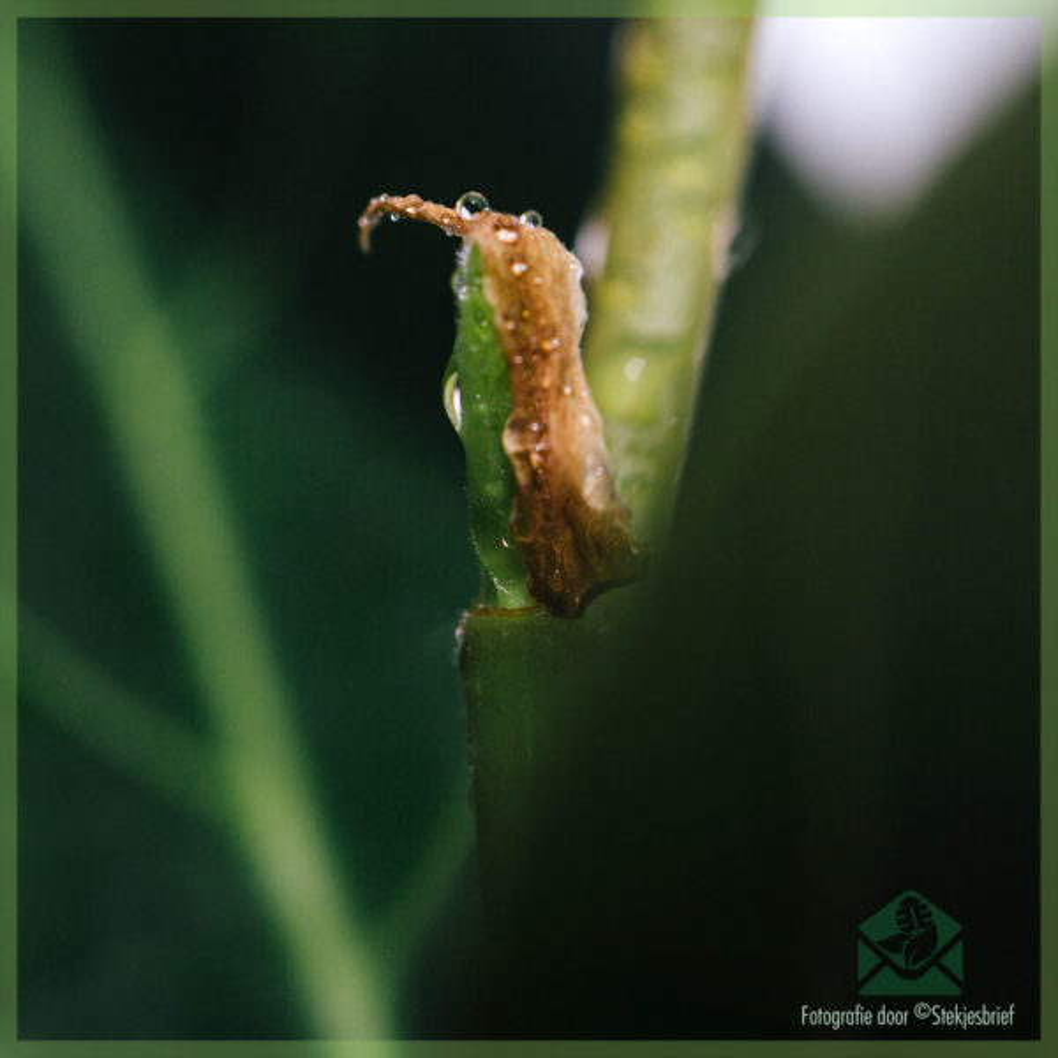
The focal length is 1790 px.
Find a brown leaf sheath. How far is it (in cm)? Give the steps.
Location: (543, 402)
Edges: (487, 208), (596, 589)
Span in the image = sqrt((596 - 487)^2 + (589 - 208)^2) = 396 px
True span ≈ 2.0 cm
Distance = focal length * true span / span in the image = 1790 * 2.0 / 396 = 9.0 cm
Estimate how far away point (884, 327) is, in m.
0.100
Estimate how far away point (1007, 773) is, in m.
0.099
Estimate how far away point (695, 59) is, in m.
0.097
